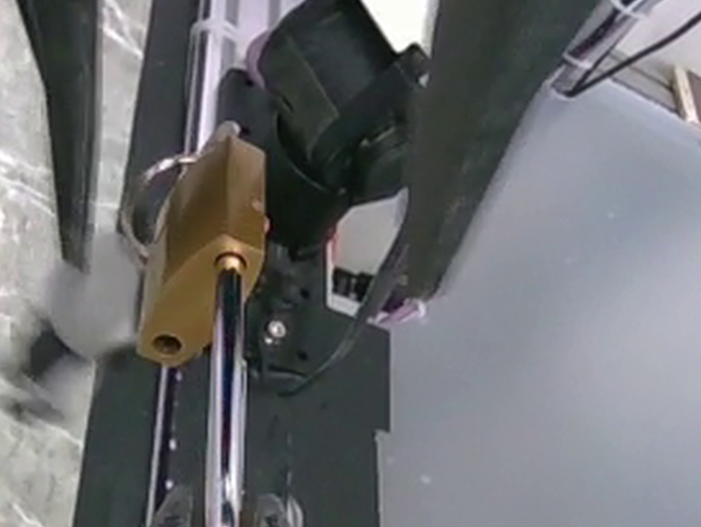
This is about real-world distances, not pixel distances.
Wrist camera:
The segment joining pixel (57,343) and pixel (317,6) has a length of 0.192 meters.
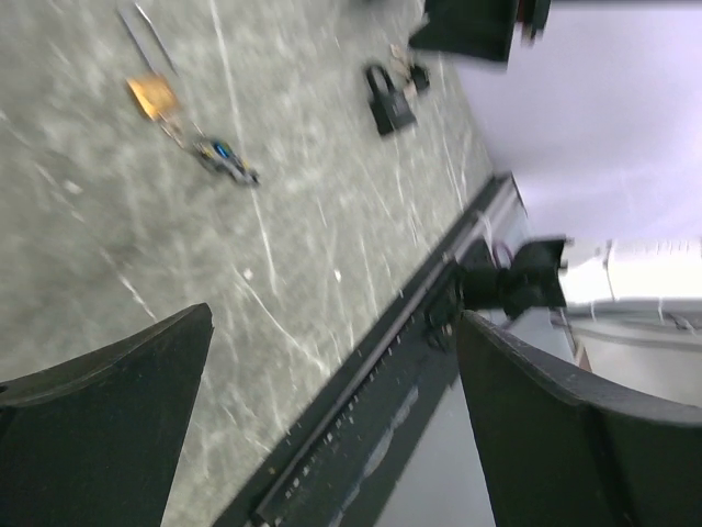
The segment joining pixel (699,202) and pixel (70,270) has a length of 0.809 meters.
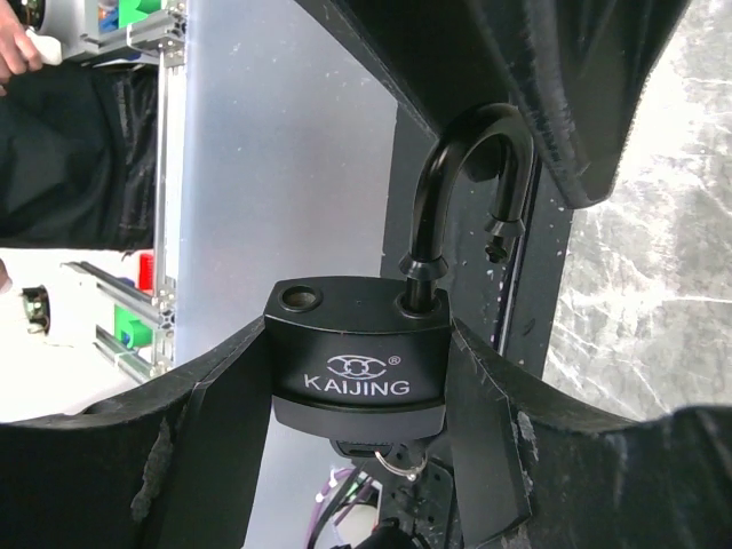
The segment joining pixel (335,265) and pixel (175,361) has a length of 0.385 meters.
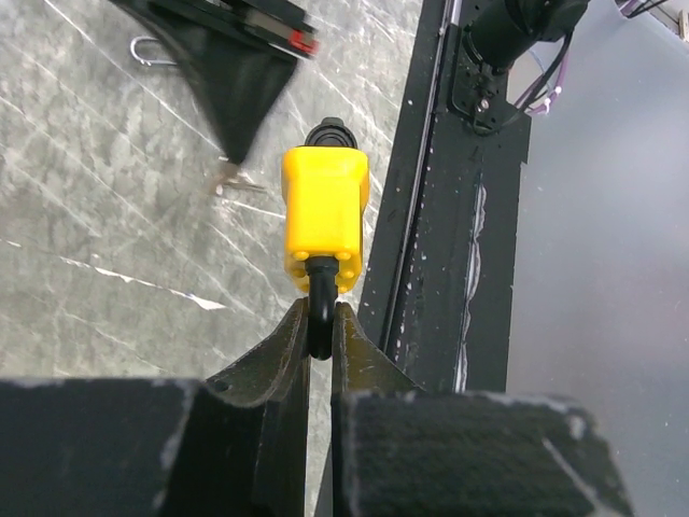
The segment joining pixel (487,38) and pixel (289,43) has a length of 0.297 meters.
